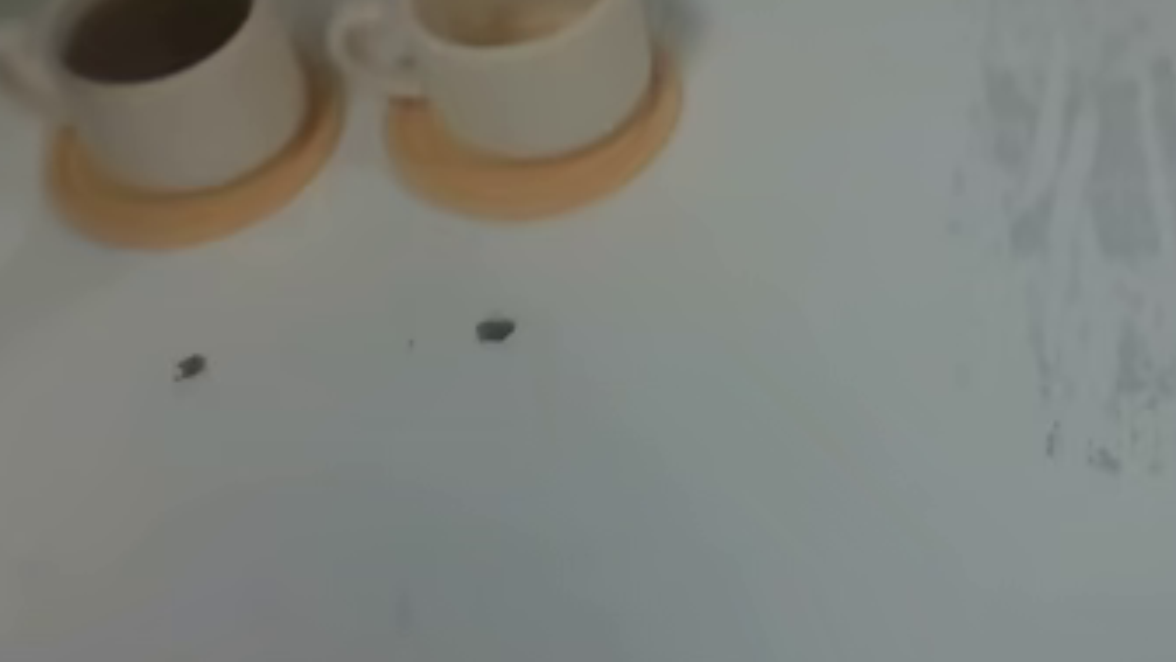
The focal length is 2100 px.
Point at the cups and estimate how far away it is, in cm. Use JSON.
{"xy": [169, 64], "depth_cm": 52.0}
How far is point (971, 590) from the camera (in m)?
0.415
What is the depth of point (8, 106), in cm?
55.3
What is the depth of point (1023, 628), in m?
0.408
